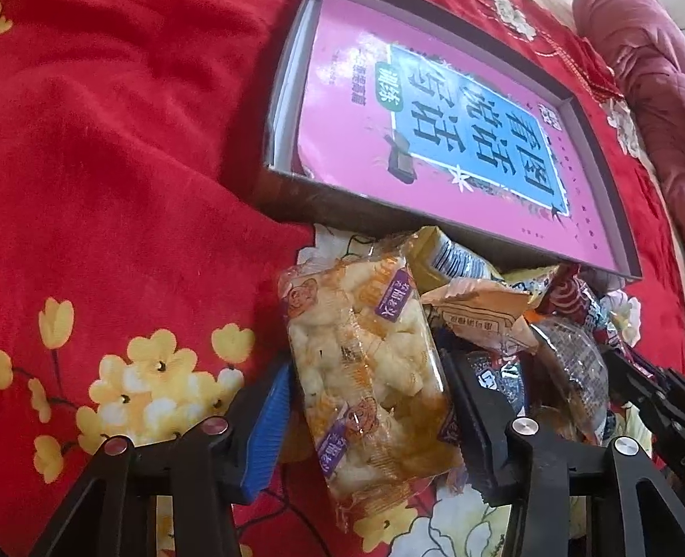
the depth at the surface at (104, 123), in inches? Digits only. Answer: 4.4
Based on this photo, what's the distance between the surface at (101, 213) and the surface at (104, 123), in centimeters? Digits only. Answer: 4.2
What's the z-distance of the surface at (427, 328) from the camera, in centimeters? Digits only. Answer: 10.7
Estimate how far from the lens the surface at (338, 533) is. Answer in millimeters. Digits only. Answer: 107
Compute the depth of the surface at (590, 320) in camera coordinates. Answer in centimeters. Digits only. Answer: 17.1
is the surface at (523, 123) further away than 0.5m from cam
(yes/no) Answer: no
